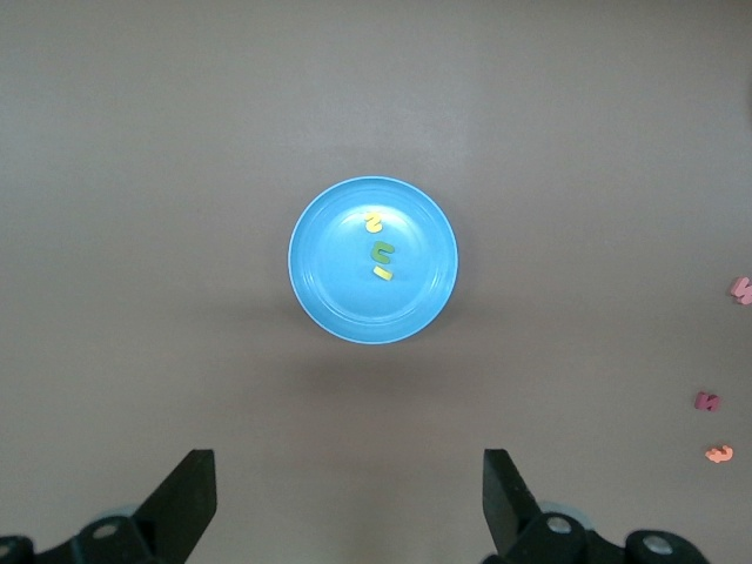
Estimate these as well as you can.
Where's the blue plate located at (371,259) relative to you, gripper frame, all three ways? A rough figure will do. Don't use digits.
zero centimetres to the right, six centimetres up, thirty-nine centimetres forward
